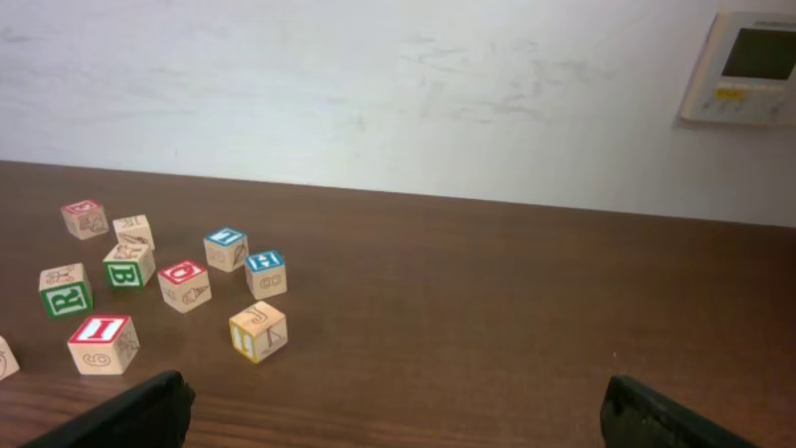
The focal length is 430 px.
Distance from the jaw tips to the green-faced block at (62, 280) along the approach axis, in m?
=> Estimated 0.230 m.
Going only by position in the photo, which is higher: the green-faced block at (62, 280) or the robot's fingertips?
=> The green-faced block at (62, 280) is higher in the photo.
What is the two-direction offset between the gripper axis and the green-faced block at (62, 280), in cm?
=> It's 27.3 cm to the left and 10.6 cm down in the gripper's frame.
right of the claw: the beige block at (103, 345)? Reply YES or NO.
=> NO
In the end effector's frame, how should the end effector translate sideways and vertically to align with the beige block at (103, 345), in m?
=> The in-plane displacement from the gripper axis to the beige block at (103, 345) amounts to 0.200 m to the left and 0.118 m down.
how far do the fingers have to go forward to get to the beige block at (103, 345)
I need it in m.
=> 0.162 m in the pointing direction.
